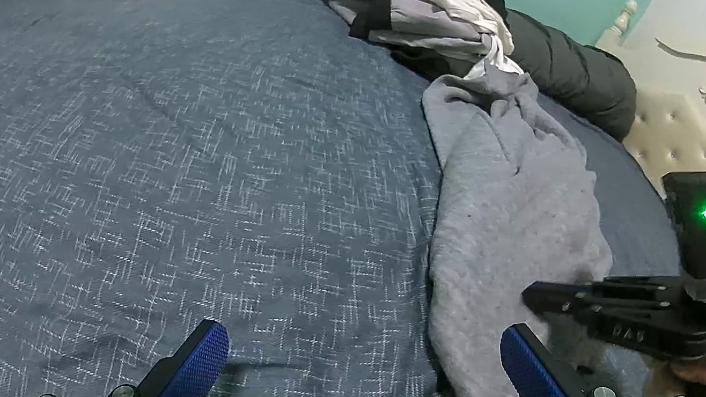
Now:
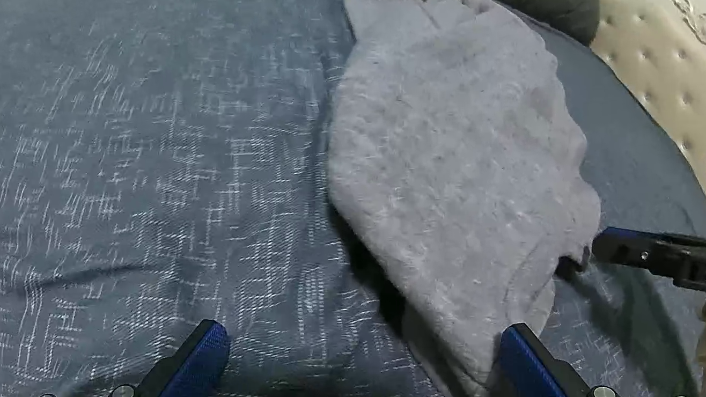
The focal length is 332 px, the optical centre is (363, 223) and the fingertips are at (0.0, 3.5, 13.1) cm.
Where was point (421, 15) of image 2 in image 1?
[492, 139]
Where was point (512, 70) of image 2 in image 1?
[562, 210]
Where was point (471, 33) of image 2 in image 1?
[535, 171]
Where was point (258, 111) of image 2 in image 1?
[371, 235]
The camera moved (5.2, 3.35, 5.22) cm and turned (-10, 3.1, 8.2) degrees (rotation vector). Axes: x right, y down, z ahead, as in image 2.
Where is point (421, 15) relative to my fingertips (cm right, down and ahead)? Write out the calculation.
Same point in image 1: (492, 139)
Lens distortion: too large to triangulate
Estimated depth ≈ 25.4 cm
Right of the camera ≈ 5.3 cm
Down from the camera ≈ -18.8 cm
Offset = (right, down, depth) - fingertips = (5.3, -18.8, 25.4) - (0.0, 3.5, 13.1) = (5.3, -22.3, 12.3) cm
Would closing now pinch that exact spot? no
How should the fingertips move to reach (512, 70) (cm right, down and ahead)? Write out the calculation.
Same point in image 1: (562, 210)
Lens distortion: too large to triangulate
Estimated depth ≈ 22.4 cm
Right of the camera ≈ 11.8 cm
Down from the camera ≈ -12.2 cm
Offset = (right, down, depth) - fingertips = (11.8, -12.2, 22.4) - (0.0, 3.5, 13.1) = (11.8, -15.7, 9.3) cm
Would closing now pinch that exact spot? no
